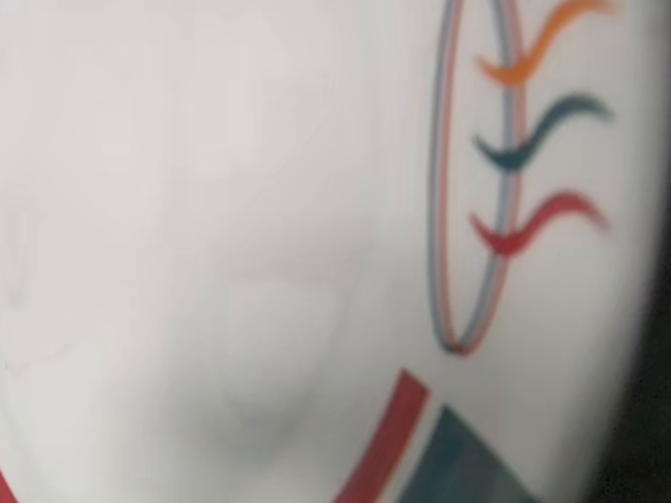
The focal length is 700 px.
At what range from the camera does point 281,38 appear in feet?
0.363

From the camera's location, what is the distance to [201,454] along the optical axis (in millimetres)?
119

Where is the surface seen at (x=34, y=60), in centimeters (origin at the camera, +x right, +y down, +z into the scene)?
(-7.1, -4.4, 16.0)

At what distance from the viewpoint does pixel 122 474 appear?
0.133m

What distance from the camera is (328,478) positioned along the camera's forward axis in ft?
0.333

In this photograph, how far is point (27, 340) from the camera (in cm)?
15.9

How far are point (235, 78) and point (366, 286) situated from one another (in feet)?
0.134

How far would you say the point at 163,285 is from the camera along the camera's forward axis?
128mm

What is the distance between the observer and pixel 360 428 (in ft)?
0.324

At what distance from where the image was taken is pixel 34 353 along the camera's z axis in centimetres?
15.7

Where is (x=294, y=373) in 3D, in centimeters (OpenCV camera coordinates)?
(-0.7, 1.7, 10.7)

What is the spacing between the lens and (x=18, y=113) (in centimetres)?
16.4

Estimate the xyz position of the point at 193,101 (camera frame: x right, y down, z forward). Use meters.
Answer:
(-0.025, -0.025, 0.124)
